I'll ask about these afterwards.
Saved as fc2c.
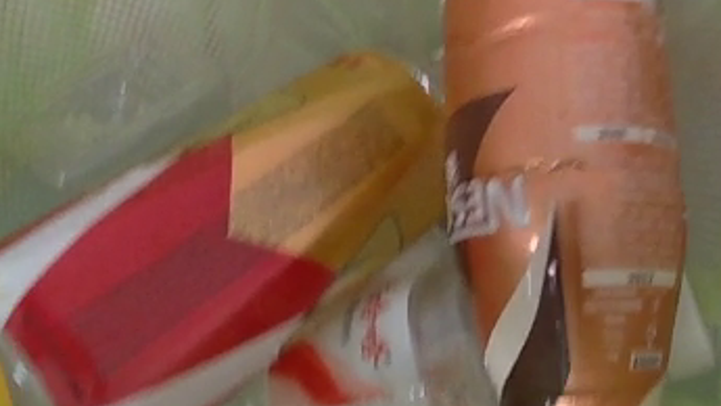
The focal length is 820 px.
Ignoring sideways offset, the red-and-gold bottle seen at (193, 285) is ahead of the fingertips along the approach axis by 9.3 centimeters.
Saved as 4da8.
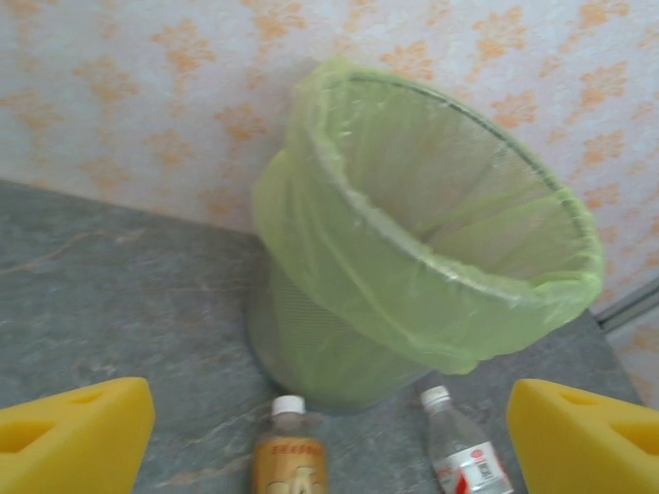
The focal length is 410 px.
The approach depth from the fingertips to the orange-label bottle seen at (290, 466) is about 15.5 centimeters.
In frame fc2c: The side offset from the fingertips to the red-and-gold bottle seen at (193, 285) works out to 4.9 centimeters to the left.
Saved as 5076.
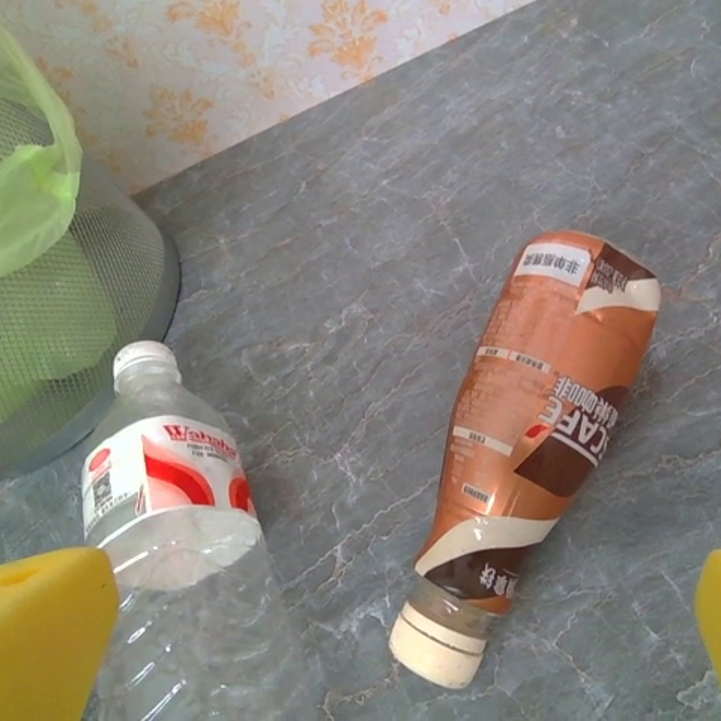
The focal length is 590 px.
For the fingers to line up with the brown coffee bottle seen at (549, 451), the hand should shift 4.8 centimeters to the right.
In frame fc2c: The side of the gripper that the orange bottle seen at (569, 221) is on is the right.
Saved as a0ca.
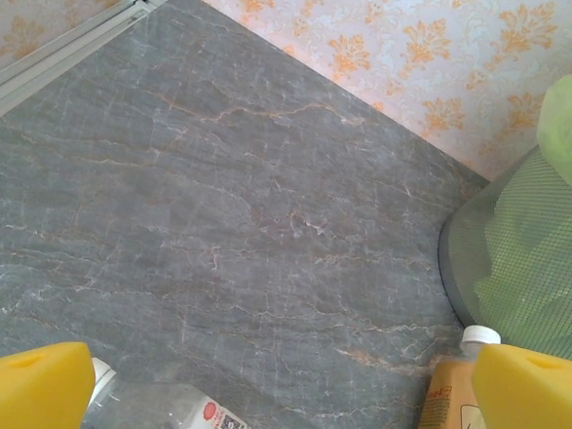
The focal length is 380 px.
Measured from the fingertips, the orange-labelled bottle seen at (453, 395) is 26.0 centimeters away.
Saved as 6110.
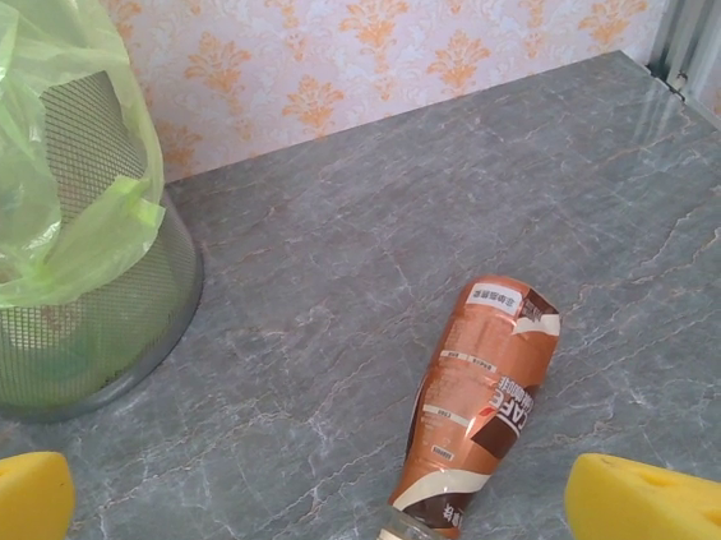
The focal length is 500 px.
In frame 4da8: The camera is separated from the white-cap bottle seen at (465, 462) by 40.8 centimeters.
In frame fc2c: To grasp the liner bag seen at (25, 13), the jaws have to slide left.
